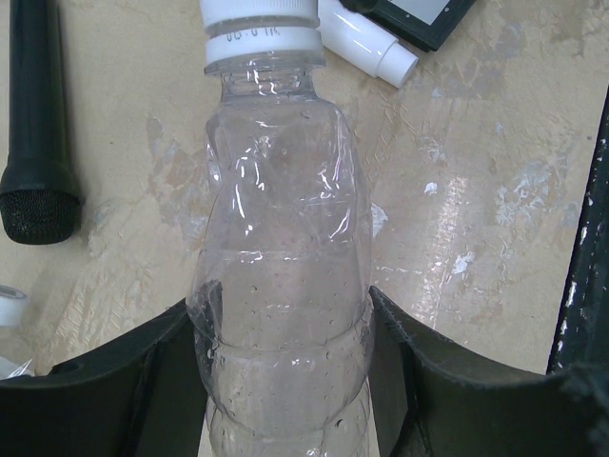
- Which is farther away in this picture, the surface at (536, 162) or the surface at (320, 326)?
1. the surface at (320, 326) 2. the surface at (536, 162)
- 2
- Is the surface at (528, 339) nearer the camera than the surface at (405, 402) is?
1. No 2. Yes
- 1
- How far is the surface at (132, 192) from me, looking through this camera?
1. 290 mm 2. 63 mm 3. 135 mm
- 1
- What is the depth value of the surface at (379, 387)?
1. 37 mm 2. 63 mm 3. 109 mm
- 3
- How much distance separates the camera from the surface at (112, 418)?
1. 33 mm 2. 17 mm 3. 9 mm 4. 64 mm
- 4
